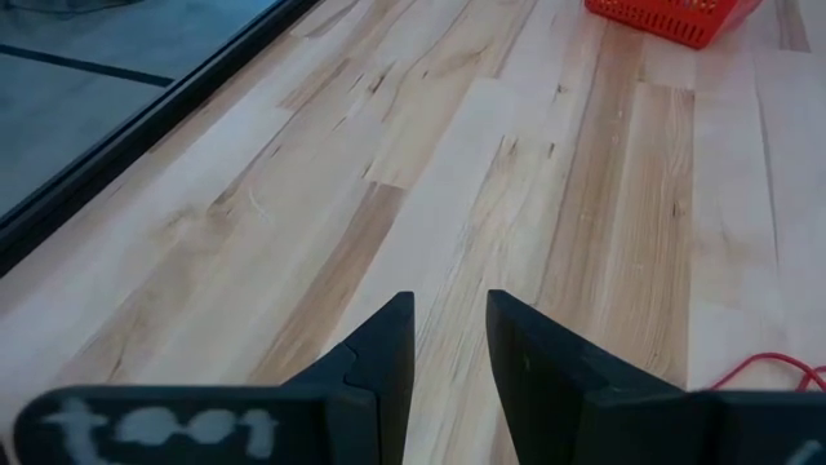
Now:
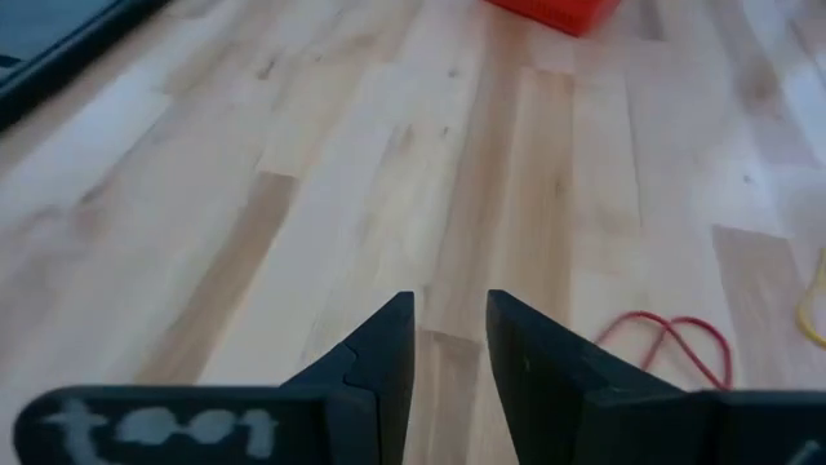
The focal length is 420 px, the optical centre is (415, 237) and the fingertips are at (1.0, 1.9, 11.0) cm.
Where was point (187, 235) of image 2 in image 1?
[301, 240]
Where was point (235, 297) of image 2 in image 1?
[342, 302]
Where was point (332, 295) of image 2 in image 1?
[434, 310]
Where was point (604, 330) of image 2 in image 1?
[729, 371]
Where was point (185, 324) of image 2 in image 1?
[295, 328]
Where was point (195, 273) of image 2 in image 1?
[307, 276]
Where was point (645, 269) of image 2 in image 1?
[782, 304]
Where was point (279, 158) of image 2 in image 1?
[386, 169]
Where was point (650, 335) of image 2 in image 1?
[788, 382]
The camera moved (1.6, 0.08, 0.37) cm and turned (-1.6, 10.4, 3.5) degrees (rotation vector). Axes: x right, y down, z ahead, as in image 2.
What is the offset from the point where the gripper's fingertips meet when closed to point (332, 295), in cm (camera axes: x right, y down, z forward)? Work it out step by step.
Same point in image 1: (434, 310)
Lens distortion: small
Corrected for the turn = (434, 310) rotated by (1.6, -10.4, -3.5) degrees = (362, 299)
Disparity in x = 362 - 332 = 30 px
Pixels from centre = 362 - 415 = -53 px
Depth = (focal length * move right - pixels from centre * move ahead) / disparity = (420 * 1.6 - (-53) * 0.37) / 30 = (672 - (-19.61)) / 30 = 691.61 / 30 = 23.1 cm
Right of the camera = (x - centre x) * depth / focal length = (332 - 415) * 23.1 / 420 = -4.6 cm
Down from the camera = (y - centre y) * depth / focal length = (295 - 237) * 23.1 / 420 = 3.2 cm
From the fingertips = (right, down, depth) - fingertips = (-4.6, 3.2, 23.1) - (1.0, 1.9, 11.0) = (-5.6, 1.3, 12.1) cm
Between the fingers? no
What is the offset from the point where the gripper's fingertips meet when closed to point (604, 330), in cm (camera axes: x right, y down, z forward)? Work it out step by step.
Same point in image 1: (729, 371)
Lens distortion: small, but there's too little parallax to triangulate reliably
Depth ≈ 22.1 cm
Right of the camera = (x - centre x) * depth / focal length = (604 - 415) * 22.1 / 420 = 9.9 cm
Down from the camera = (y - centre y) * depth / focal length = (330 - 237) * 22.1 / 420 = 4.9 cm
From the fingertips = (right, down, depth) - fingertips = (9.9, 4.9, 22.1) - (1.0, 1.9, 11.0) = (8.9, 3.0, 11.1) cm
Between the fingers? no
